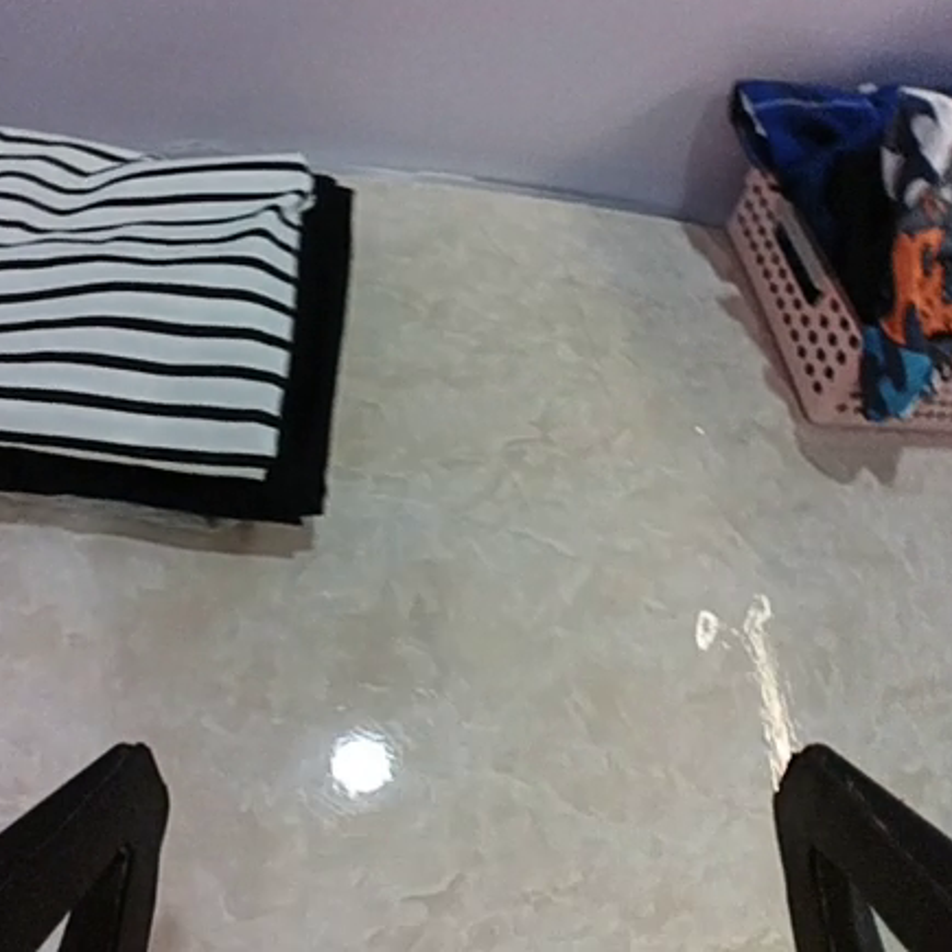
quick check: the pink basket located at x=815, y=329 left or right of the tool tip Hmm, right.
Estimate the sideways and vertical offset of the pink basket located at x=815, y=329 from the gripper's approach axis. The gripper should go 22 cm right and 5 cm down.
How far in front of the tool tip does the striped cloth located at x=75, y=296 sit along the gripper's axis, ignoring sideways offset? 23 cm from the fingertips.
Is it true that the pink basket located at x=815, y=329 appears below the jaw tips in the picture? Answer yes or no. No.
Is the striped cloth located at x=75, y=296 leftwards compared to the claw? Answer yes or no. Yes
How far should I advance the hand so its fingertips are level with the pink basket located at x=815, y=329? 37 cm forward.
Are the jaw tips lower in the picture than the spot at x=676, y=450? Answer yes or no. Yes.
